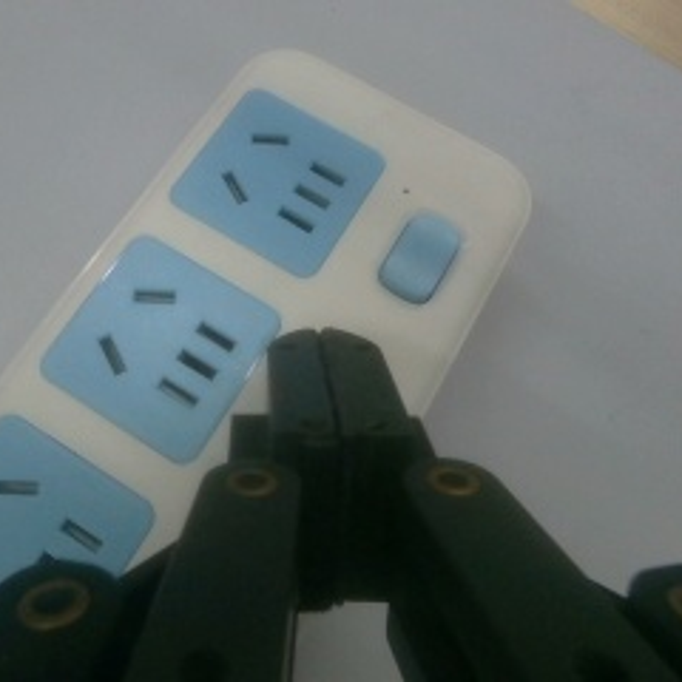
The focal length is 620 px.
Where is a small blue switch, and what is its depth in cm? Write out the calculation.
Location: (424, 248)
Edges: (395, 242), (444, 271)
Span in the image = √((444 - 395)² + (271 - 242)²) = 57 px
Real span ≈ 1.1 cm
Distance = focal length × real span / span in the image = 620 × 1.1 / 57 = 12.0 cm
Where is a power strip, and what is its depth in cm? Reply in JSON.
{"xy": [325, 217], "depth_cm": 12.8}
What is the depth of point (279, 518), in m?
0.065
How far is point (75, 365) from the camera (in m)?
0.116
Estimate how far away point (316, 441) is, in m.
0.076
